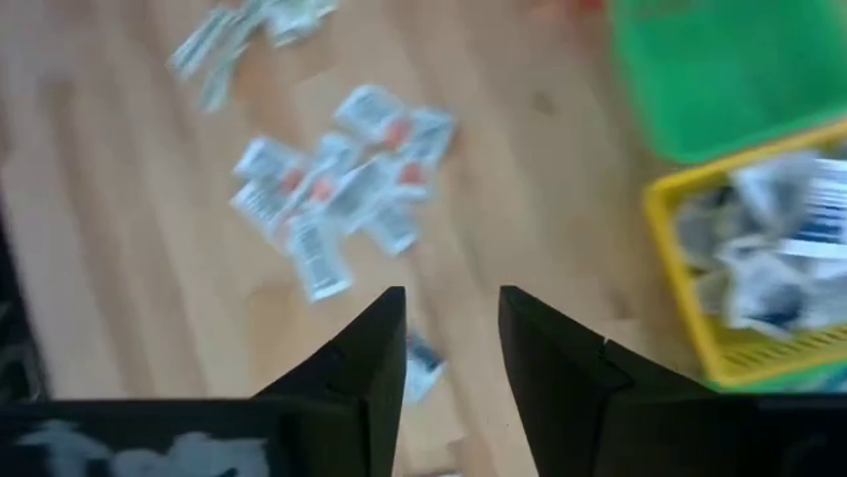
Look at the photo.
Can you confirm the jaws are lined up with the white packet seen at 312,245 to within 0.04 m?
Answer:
no
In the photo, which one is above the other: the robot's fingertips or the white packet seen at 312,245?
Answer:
the white packet seen at 312,245
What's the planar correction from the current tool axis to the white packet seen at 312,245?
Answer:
left: 0.091 m / down: 0.061 m
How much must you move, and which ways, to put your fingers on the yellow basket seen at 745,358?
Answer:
right: 0.192 m / down: 0.108 m / forward: 0.127 m
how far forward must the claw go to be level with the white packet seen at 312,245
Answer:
approximately 0.201 m
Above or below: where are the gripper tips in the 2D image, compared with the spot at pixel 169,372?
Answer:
above
